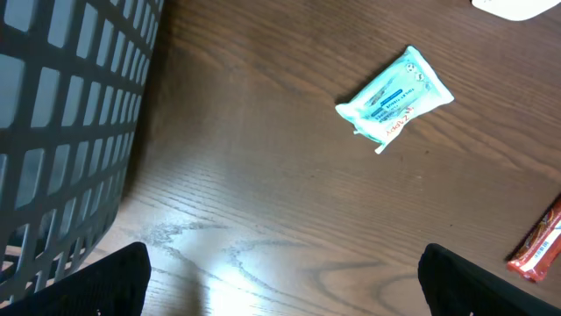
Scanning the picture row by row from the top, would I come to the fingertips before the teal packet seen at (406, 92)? no
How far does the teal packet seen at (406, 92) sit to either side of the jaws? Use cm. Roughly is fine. 15 centimeters to the right
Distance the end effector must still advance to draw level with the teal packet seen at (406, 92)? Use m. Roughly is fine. 0.27 meters
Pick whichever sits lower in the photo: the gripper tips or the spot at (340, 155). the gripper tips
